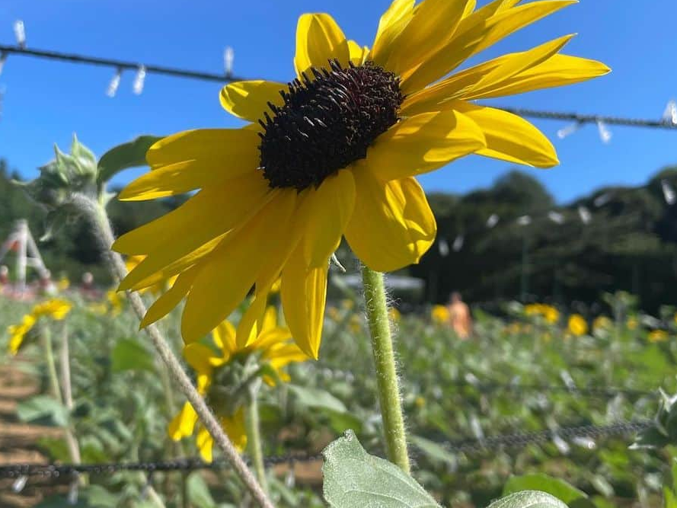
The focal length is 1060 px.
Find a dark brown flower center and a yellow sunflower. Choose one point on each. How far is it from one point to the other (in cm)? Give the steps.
Dark brown flower center: pixel (326, 123), depth ≈ 30.0 cm
Yellow sunflower: pixel (341, 154), depth ≈ 30.0 cm
Offset across the image ≈ 1.0 cm
Depth offset = 30.0 − 30.0 = 0.0 cm
Distance = √(offset across the image² + depth offset²) = √(1.0² + 0.0²) = 1.0 cm
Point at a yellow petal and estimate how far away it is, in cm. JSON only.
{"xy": [480, 38], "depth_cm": 28.3}
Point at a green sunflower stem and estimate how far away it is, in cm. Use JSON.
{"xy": [254, 485], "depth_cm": 28.3}
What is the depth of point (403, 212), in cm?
27.0
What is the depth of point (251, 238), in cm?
30.0
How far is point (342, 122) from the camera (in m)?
0.30
